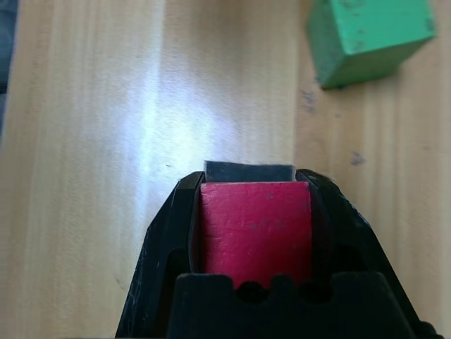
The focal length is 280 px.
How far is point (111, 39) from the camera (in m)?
0.168
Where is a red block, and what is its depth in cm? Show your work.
Position in the image: (256, 227)
Edge pixels: (202, 236), (311, 234)
Size in the image = √((311 - 202)² + (236 - 234)²) = 109 px
Real size ≈ 3.9 cm
Distance from the camera = focal length · real size / size in the image = 280 · 3.9 / 109 = 10.0 cm
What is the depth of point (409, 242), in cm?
14.5
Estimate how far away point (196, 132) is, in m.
0.159
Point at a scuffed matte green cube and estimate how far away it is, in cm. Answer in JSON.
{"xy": [361, 39], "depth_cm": 11.8}
